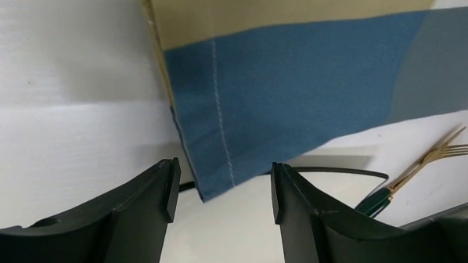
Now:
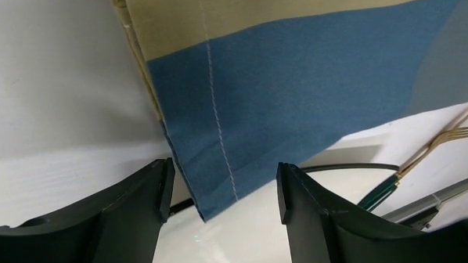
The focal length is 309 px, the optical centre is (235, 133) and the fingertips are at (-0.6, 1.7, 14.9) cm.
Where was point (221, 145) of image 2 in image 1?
[221, 133]
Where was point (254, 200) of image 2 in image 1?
[250, 191]
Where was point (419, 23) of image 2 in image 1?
[391, 36]
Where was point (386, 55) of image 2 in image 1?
[365, 62]
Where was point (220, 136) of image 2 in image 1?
[220, 125]
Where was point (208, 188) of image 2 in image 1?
[208, 170]
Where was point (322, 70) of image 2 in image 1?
[310, 73]
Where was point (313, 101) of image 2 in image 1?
[303, 101]
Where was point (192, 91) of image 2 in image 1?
[198, 81]
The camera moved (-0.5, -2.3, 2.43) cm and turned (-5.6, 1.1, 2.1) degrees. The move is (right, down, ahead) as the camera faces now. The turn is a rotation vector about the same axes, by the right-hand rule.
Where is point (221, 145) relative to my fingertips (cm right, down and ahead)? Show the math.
In image 1: (221, 133)
Lens distortion: small
Corrected for the turn = (221, 133) rotated by (5.6, -1.1, -2.1) degrees = (214, 103)
Disparity in y = 103 - 145 = -42 px
Pixels from centre = 103 - 133 = -30 px
Depth = (focal length * move down - pixels from centre * move ahead) / disparity = (309 * (-2.3) - (-30) * 2.43) / (-42) = (-710.7 - (-72.9)) / (-42) = -637.8 / (-42) = 15.2 cm
Right of the camera = (x - centre x) * depth / focal length = (221 - 235) * 15.2 / 309 = -0.7 cm
Down from the camera = (y - centre y) * depth / focal length = (145 - 133) * 15.2 / 309 = 0.6 cm
Offset = (right, down, depth) - fingertips = (-0.7, 0.6, 15.2) - (-0.6, 1.7, 14.9) = (-0.1, -1.1, 0.3) cm
Between the fingers? maybe
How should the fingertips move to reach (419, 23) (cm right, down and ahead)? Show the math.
In image 1: (391, 36)
Lens distortion: small
Corrected for the turn = (391, 36) rotated by (5.6, -1.1, -2.1) degrees = (385, -3)
Disparity in x = 385 - 419 = -34 px
Pixels from centre = 385 - 235 = 150 px
Depth = (focal length * move right - pixels from centre * move ahead) / disparity = (309 * (-0.5) - 150 * 2.43) / (-34) = (-154.5 - 364.5) / (-34) = -519 / (-34) = 15.3 cm
Right of the camera: about 9.3 cm
Down from the camera: about -5.5 cm
Offset = (right, down, depth) - fingertips = (9.3, -5.5, 15.3) - (-0.6, 1.7, 14.9) = (9.9, -7.2, 0.4) cm
Between the fingers? no
